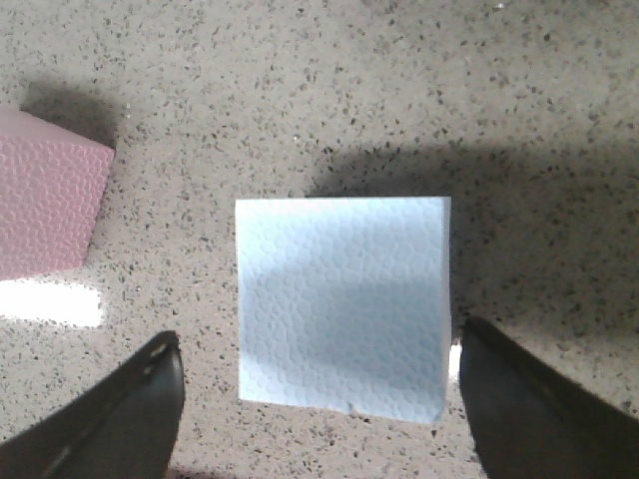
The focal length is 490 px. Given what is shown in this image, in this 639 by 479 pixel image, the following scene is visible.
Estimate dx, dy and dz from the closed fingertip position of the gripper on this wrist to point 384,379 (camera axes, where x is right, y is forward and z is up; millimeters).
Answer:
(15, 16, -9)

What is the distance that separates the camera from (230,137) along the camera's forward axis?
8.36 inches

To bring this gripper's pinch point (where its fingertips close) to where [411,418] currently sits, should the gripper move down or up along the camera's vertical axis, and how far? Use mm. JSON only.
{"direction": "down", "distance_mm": 19}

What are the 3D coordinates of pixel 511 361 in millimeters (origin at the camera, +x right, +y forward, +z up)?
(36, 91, -25)

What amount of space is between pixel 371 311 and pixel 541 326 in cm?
8.1

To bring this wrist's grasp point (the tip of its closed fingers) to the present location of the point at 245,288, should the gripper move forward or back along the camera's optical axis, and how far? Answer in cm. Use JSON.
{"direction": "forward", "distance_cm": 2.7}

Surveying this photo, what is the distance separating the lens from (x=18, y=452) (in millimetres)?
69

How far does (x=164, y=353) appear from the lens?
0.328 feet

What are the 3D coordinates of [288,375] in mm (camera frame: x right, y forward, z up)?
(-8, 141, -42)

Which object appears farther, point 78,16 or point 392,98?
point 78,16

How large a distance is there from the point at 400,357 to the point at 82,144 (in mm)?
163

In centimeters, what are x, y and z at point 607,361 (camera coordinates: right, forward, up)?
(10.1, 17.2, -4.6)

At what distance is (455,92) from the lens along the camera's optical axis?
7.21 inches

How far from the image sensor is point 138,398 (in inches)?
3.45

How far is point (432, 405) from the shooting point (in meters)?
0.13

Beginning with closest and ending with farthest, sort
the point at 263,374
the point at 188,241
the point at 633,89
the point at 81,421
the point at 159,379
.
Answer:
the point at 81,421 < the point at 159,379 < the point at 263,374 < the point at 633,89 < the point at 188,241

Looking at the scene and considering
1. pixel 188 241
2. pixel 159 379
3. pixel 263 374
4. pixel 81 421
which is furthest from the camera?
pixel 188 241

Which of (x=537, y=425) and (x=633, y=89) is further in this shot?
(x=633, y=89)

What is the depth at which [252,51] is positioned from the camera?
0.681 feet

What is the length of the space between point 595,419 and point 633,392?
0.12 m

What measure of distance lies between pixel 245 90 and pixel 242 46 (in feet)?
0.06

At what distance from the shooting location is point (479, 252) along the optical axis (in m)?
0.18

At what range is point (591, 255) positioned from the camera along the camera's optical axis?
0.17m

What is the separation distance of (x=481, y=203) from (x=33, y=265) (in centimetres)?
18.5

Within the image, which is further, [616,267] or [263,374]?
[616,267]

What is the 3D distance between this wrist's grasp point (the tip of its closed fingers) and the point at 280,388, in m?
0.03

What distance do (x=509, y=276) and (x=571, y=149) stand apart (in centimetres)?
4.9
